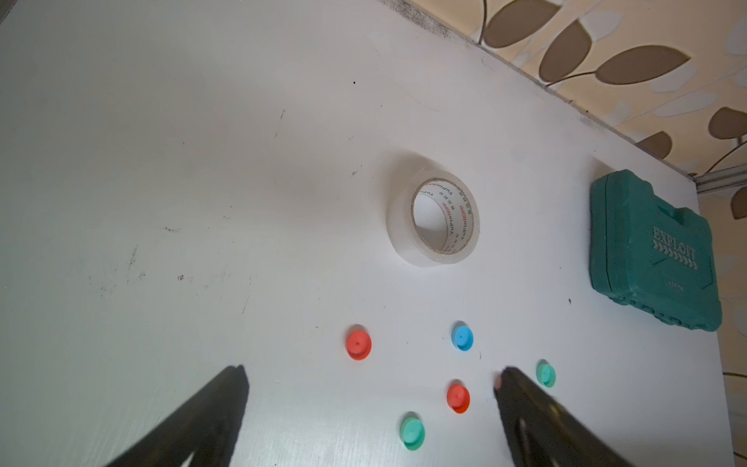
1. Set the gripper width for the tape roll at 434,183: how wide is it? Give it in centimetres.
10.3 cm
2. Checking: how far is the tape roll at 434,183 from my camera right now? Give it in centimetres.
30.0 cm
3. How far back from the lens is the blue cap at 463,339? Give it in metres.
0.312 m
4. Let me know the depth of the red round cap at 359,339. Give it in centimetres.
26.9 cm
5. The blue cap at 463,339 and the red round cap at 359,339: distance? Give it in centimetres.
13.0 cm
